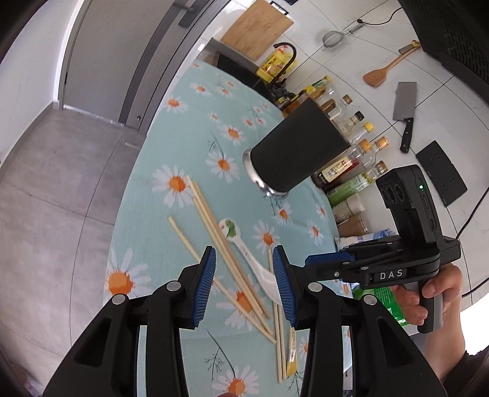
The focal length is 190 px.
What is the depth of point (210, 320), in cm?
15.9
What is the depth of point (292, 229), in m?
0.324
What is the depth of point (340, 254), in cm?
19.7
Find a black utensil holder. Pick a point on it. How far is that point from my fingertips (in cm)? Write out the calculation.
Where the fingertips would meet: at (245, 253), depth ~ 13.1 cm
Black utensil holder: at (296, 153), depth ~ 27.3 cm
Forward = object depth - fingertip depth = 27.3 - 13.1 = 14.2 cm
Right of the fingertips ~ 7.8 cm
Down from the fingertips ~ -11.3 cm
Straight-line distance = sqrt(forward**2 + right**2 + down**2) = sqrt(14.2**2 + 7.8**2 + (-11.3)**2) = 19.8 cm
